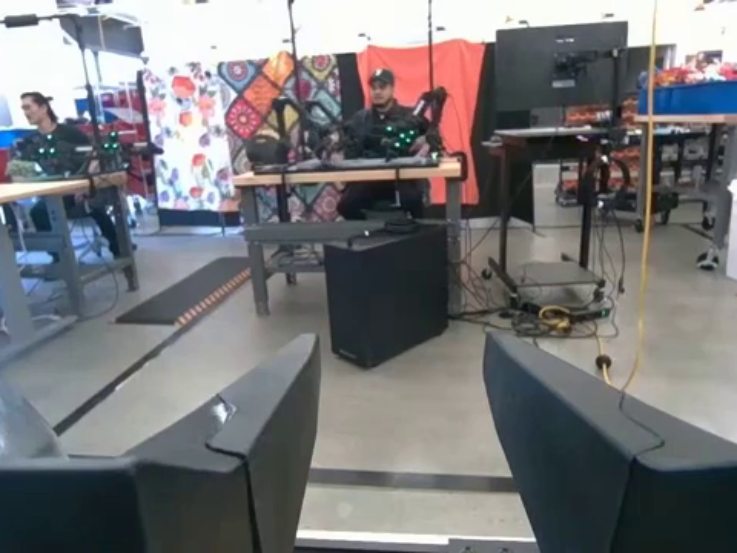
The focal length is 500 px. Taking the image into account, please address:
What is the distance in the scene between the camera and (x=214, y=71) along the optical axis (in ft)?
15.357

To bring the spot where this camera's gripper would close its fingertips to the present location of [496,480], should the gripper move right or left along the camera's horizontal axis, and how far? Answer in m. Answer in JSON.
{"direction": "right", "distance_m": 0.382}

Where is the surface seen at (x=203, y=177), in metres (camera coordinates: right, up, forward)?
(-1.658, 0.997, 5.009)

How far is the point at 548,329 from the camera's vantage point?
98.68 inches

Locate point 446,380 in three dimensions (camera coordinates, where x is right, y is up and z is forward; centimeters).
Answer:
(32.8, -43.7, 211.0)

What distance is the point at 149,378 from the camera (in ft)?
7.385

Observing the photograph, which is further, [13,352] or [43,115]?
[43,115]

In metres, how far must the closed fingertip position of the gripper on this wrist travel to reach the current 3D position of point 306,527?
1.461

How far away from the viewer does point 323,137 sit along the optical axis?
124.03 inches

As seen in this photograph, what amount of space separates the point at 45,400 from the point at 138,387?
0.387 meters

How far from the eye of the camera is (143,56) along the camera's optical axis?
4.744 meters

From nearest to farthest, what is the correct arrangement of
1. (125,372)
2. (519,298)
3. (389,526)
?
(389,526) < (125,372) < (519,298)

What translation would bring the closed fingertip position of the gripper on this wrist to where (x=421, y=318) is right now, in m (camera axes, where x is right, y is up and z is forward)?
(0.244, -0.184, 2.289)

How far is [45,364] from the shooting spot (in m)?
2.449

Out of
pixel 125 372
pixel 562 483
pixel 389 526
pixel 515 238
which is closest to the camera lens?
pixel 562 483

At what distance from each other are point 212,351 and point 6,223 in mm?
1224

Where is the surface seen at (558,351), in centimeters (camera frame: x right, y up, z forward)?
(87.6, -34.3, 229.5)

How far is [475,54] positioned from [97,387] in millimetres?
3846

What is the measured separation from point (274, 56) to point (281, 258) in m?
2.508

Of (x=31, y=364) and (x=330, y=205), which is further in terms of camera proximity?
(x=330, y=205)

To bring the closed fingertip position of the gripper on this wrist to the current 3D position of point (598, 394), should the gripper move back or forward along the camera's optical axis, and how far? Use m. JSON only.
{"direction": "back", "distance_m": 0.033}

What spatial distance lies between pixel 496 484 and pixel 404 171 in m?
1.489

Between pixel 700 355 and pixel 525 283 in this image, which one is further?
pixel 525 283

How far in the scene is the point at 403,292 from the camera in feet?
7.446

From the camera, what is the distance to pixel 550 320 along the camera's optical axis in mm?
2556

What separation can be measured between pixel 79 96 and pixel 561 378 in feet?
15.287

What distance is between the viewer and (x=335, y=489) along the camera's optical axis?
1.529m
